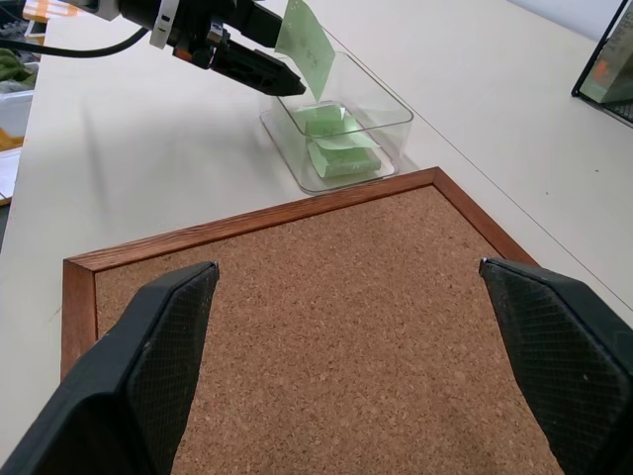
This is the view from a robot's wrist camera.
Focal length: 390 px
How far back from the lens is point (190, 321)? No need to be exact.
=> 0.08 metres.
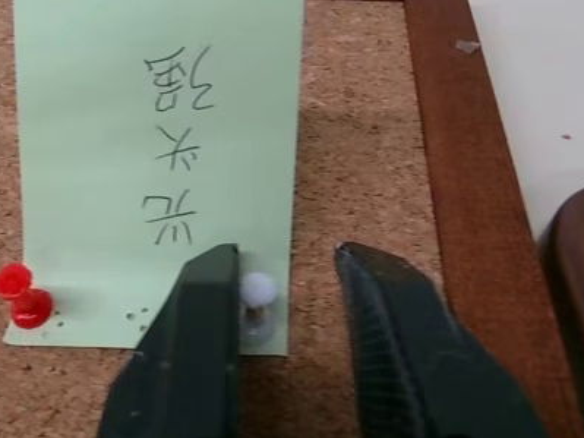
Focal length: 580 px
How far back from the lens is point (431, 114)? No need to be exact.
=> 0.14 metres.
